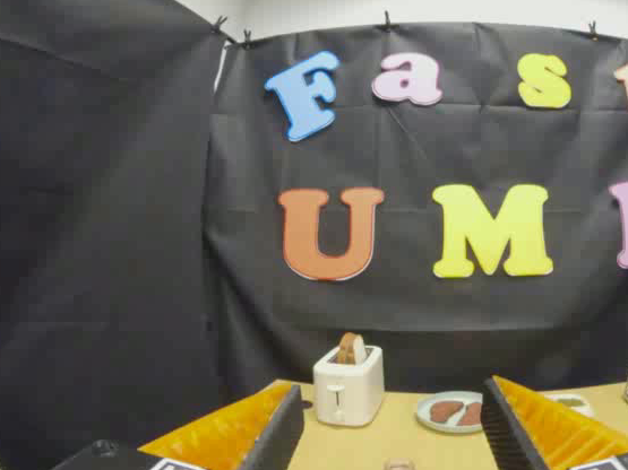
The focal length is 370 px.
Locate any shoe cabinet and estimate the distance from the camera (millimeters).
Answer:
Shoe cabinet not visible.
Locate a plate with one point.
Answer:
(449, 411)
Point (155, 42) nearer to the lens than the white toaster? Answer yes or no.
Answer:
No.
